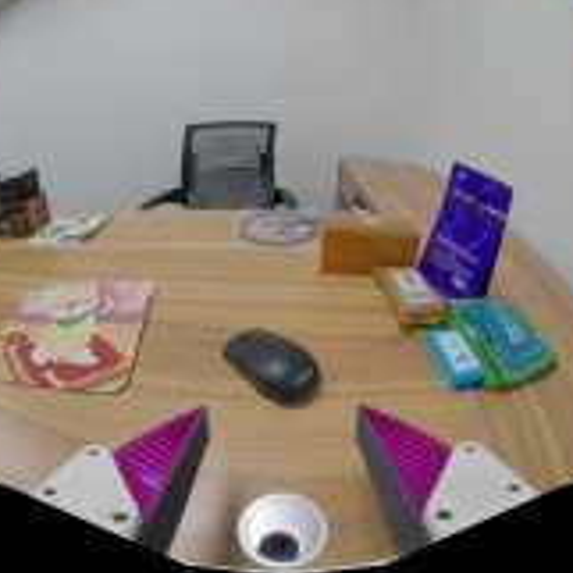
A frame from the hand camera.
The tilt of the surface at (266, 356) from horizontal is 13°.
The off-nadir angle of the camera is 55°.
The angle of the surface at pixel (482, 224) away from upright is 10°.
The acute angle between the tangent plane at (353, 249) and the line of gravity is 2°.
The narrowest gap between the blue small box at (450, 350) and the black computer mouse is 6 in.
